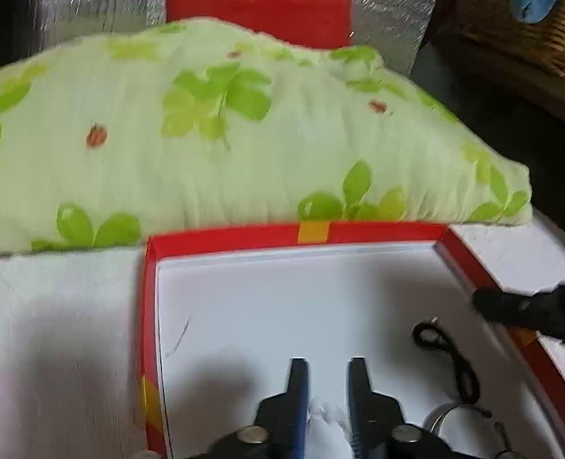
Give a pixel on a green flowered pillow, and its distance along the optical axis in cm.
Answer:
[190,142], 25.8 cm

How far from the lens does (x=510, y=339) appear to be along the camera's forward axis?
223 mm

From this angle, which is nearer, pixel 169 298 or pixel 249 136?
pixel 169 298

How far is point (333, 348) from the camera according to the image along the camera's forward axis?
0.672 ft

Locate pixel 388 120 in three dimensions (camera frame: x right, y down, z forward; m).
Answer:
(0.099, -0.108, 0.310)

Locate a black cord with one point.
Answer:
(458, 367)

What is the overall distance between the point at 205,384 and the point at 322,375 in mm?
69

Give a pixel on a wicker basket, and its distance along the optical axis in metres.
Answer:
(548, 31), 0.402 metres

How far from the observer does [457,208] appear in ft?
1.147

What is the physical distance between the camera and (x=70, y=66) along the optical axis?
260mm

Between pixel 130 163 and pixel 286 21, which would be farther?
pixel 286 21

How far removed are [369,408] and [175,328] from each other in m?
0.150

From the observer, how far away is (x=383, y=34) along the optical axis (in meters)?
0.742

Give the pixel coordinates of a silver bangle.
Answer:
(438, 417)

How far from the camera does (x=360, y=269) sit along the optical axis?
0.881ft

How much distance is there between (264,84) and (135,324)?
0.769 ft

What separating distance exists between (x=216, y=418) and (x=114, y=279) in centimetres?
13.4

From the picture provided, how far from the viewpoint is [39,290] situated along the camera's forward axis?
215 mm

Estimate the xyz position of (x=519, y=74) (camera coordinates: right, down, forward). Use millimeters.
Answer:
(449, -332, 514)

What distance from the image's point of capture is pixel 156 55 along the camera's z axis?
0.308 metres

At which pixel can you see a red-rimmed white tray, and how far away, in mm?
[313, 233], 272 mm

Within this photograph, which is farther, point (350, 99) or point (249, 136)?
point (350, 99)
